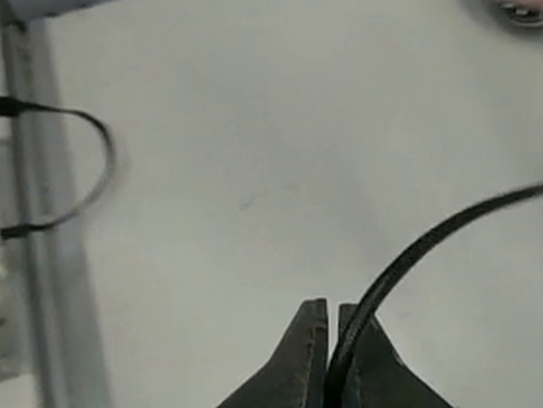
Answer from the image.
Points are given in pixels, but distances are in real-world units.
The vector from pixel x=482, y=171 to pixel x=207, y=82 has a length of 9.0 inches.
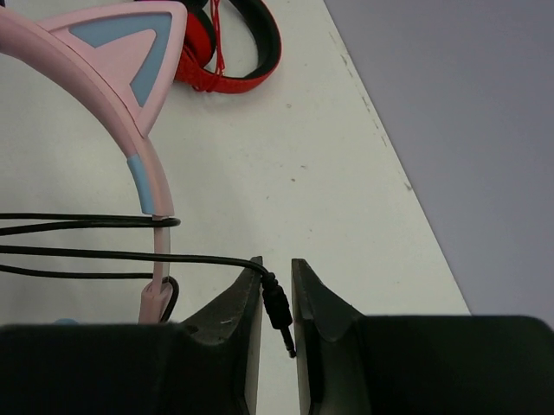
The vector from pixel x=401, y=76 to pixel x=440, y=13 has a length of 3.7 inches.
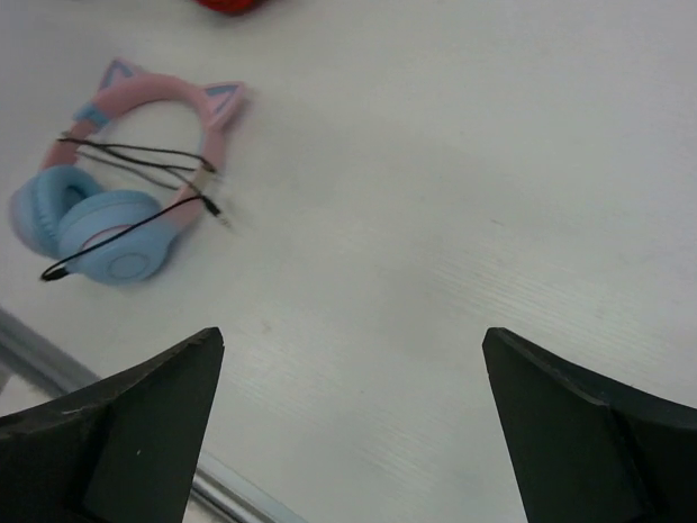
The vector from pixel x=440, y=201 to pixel x=300, y=241 has a length of 4.7 inches.
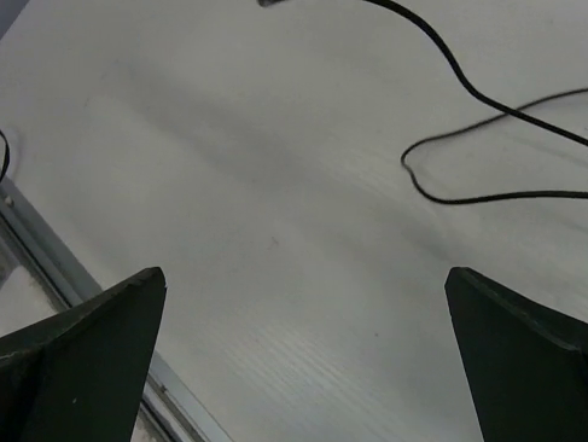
The vector from pixel x=82, y=124 to pixel x=374, y=144 has a length of 12.6 inches.
